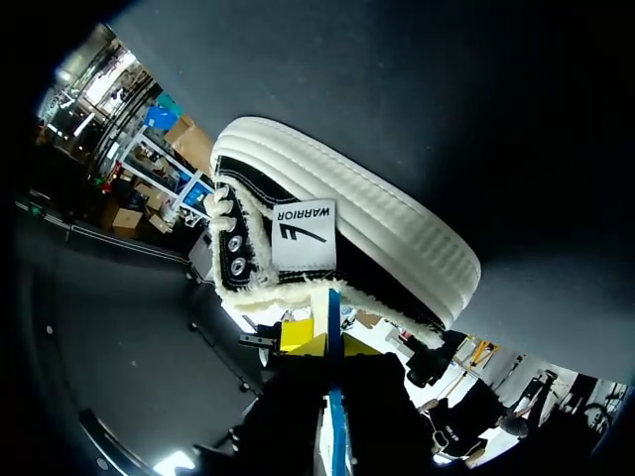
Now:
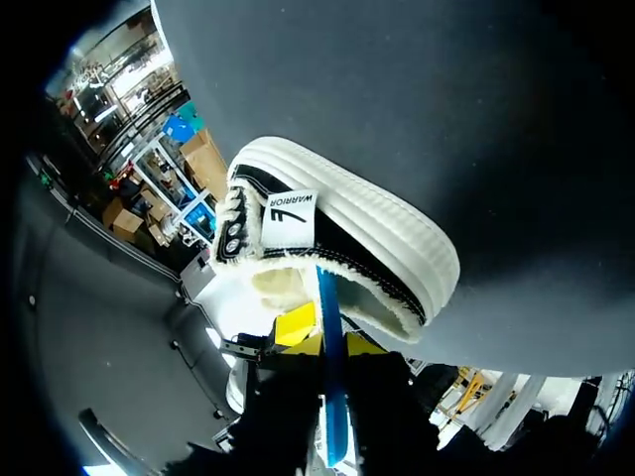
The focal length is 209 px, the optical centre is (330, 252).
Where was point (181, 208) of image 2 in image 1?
[178, 192]
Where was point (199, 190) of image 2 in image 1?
[194, 171]
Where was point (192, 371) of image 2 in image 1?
[214, 349]
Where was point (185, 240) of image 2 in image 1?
[187, 222]
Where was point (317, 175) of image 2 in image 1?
[319, 165]
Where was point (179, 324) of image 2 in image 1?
[195, 305]
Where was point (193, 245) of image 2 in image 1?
[197, 225]
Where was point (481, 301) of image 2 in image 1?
[507, 299]
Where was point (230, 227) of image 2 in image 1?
[229, 240]
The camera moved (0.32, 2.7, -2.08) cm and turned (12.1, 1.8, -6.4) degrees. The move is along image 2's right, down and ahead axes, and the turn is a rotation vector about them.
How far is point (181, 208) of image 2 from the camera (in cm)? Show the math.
In image 1: (178, 192)
Lens distortion: too large to triangulate
Depth by eye ≈ 228.2 cm
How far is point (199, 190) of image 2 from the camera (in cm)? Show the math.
In image 1: (194, 171)
Lens distortion: too large to triangulate
Depth by eye ≈ 239.4 cm
